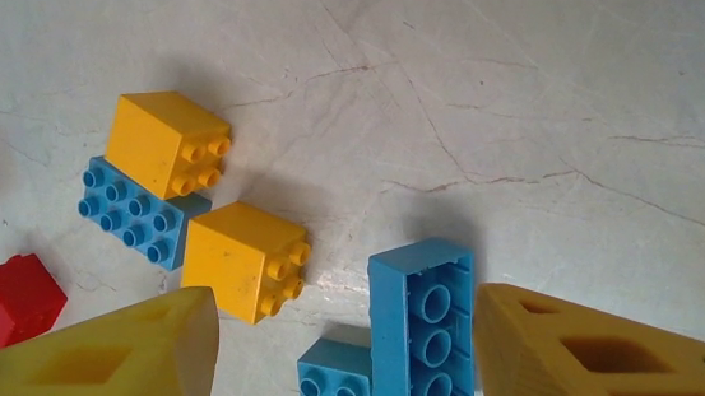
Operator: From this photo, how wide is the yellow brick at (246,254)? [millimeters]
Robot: I'd say 51 mm.
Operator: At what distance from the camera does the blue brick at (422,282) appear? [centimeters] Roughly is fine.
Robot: 17 cm.
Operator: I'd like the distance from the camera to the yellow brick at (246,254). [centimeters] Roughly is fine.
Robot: 19 cm or so.
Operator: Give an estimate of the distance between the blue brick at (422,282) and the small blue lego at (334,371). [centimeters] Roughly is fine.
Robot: Just about 6 cm.
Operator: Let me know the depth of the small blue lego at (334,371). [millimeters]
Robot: Approximately 193 mm.
